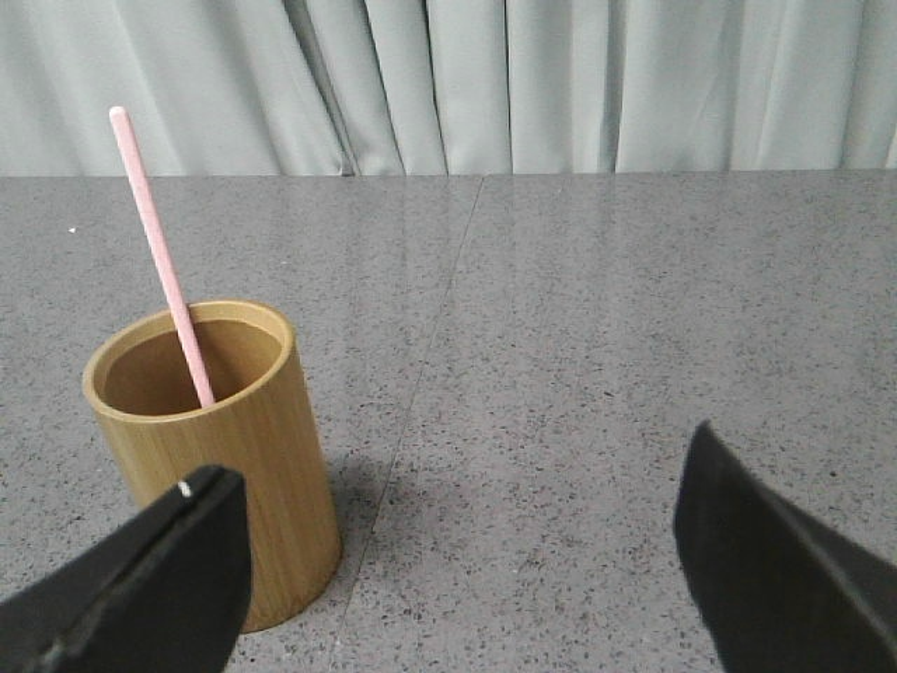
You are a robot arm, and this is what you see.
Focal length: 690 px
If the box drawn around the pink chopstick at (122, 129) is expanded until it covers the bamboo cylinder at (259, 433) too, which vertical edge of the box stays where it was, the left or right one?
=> left
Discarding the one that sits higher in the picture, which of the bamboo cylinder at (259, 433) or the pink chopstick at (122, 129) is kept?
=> the bamboo cylinder
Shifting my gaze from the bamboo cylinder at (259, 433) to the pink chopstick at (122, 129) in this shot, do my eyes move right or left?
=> left
